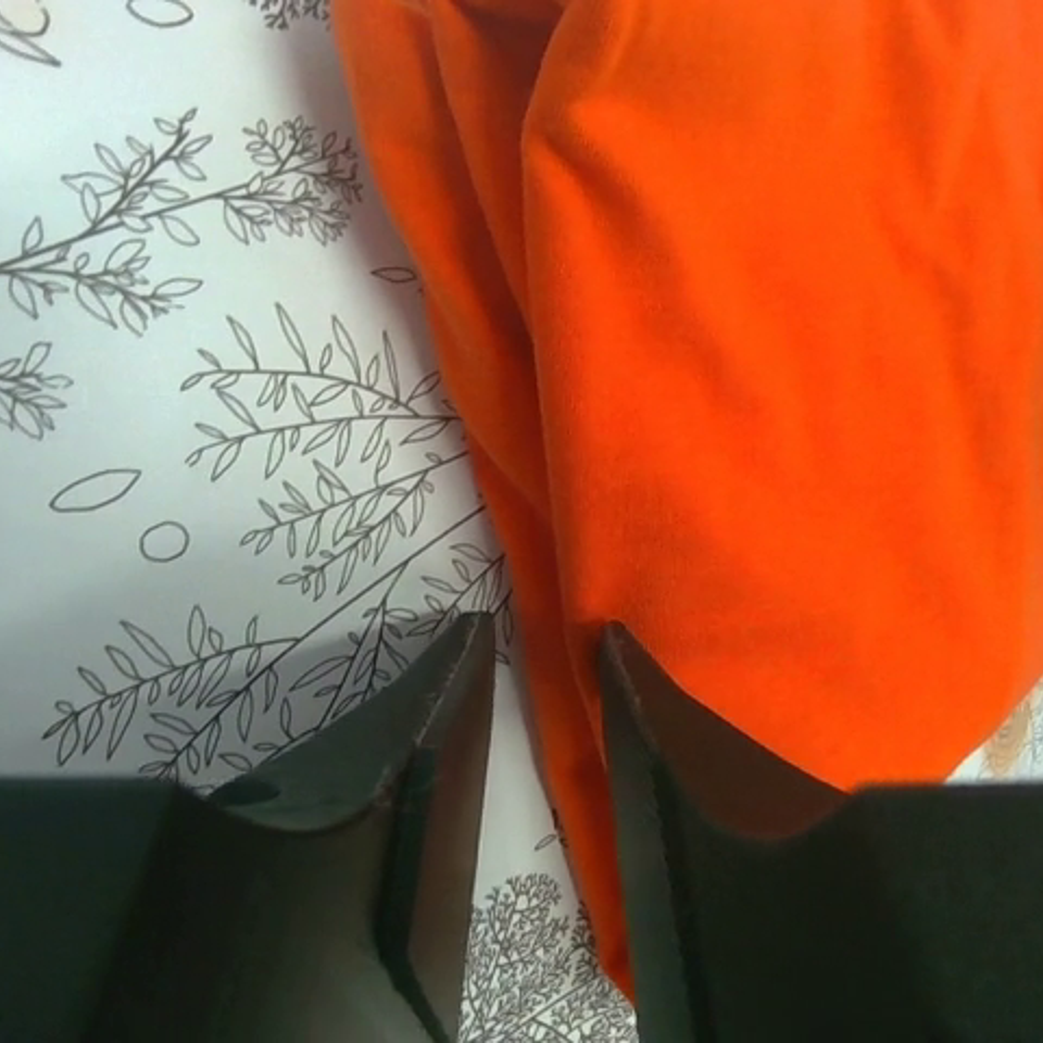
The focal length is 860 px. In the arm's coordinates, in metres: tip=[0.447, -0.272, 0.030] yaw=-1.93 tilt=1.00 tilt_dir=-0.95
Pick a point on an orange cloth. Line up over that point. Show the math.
Orange cloth: at (778, 270)
Going straight down, the gripper lands at: (522, 627)
Error right in the image ≈ 0.039 m
Error up in the image ≈ 0.064 m
Image right, in the arm's axes = (cos(yaw), sin(yaw)) = (cos(-1.93), sin(-1.93)) = (-0.352, -0.936)
Image up, in the arm's axes = (-sin(yaw), cos(yaw)) = (0.936, -0.352)
Move = error right × image right + error up × image up = 0.039 × (-0.352, -0.936) + 0.064 × (0.936, -0.352) = (0.046, -0.059) m
Target = tip + move = (0.447, -0.272) + (0.046, -0.059) = (0.493, -0.331) m
Length of the move = √(0.046² + (-0.059)²) = 0.075 m
Lined up before the move (within 0.02 m)? 0.075 ≥ 0.02, so no
